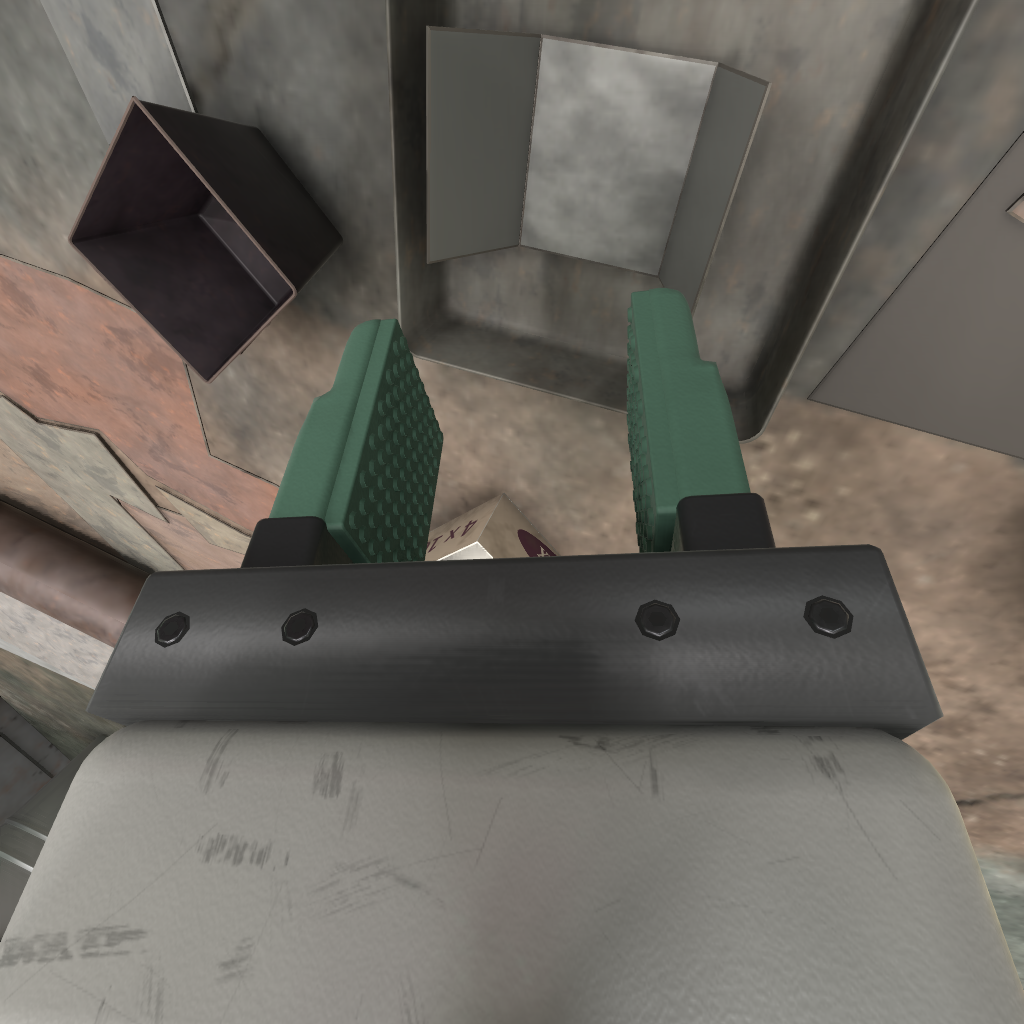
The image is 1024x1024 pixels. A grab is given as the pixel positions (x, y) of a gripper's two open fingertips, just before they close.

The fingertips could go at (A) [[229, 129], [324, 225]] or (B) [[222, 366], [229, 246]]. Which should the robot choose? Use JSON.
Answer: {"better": "B", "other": "too_narrow"}

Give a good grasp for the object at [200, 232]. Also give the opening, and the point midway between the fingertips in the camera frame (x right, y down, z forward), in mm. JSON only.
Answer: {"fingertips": [[160, 93], [328, 324]], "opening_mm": 85, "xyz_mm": [-94, -106, 203]}

